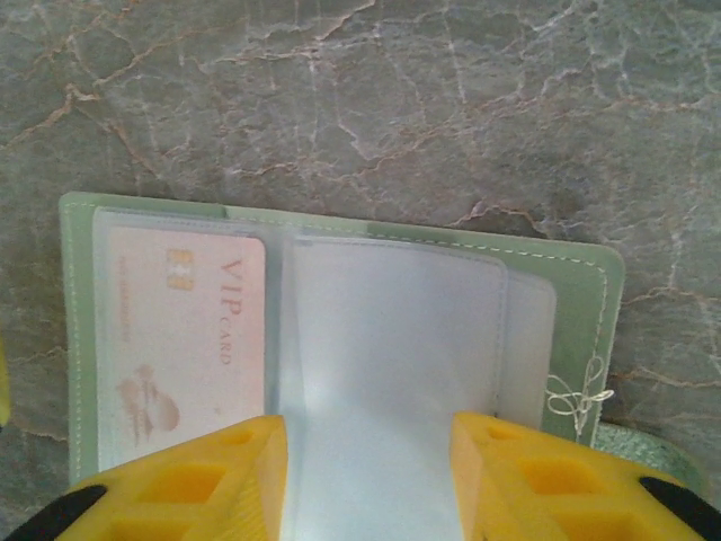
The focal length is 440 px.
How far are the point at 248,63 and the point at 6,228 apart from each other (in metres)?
0.12

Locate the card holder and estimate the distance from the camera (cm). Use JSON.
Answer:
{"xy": [586, 293], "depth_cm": 10.1}

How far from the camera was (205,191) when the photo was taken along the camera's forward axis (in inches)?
5.15

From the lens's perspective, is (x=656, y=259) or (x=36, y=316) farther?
(x=36, y=316)

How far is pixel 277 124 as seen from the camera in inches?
4.74

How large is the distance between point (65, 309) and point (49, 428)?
0.05 meters

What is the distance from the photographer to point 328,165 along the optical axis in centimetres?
11.7

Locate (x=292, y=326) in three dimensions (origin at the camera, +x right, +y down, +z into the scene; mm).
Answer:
(-20, 16, 119)

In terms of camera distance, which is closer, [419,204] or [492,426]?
[492,426]

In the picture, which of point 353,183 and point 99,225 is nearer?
point 353,183

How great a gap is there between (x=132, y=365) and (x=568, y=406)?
0.426 ft

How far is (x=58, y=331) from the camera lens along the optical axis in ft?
0.53

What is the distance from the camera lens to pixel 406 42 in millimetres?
106

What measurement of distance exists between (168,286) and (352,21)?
0.290 ft

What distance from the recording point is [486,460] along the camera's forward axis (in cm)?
7.0

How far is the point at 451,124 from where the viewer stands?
0.10m

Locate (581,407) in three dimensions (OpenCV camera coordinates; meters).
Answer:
(0.052, 0.033, 0.104)

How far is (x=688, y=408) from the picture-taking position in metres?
0.10
